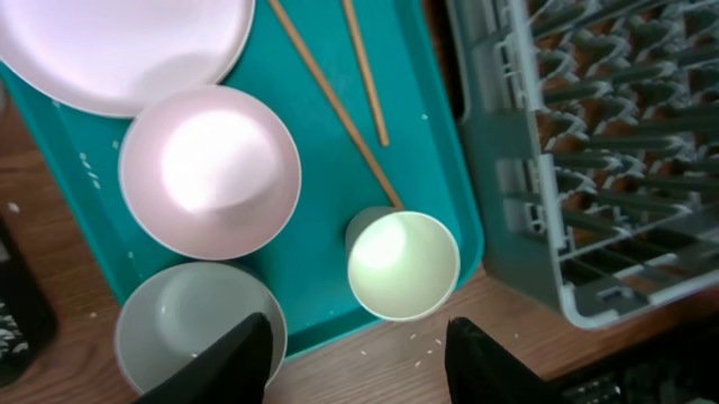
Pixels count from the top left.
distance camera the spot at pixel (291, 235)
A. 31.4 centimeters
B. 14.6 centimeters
A
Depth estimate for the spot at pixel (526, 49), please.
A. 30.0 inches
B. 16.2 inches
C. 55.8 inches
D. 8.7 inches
D
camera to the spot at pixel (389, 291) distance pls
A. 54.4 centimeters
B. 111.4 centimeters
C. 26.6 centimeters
C
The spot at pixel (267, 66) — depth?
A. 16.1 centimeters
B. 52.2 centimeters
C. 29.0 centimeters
C
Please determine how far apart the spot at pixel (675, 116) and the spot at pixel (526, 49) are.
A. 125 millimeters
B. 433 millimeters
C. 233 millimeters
C
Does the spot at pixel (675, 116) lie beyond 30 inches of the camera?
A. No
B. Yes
A
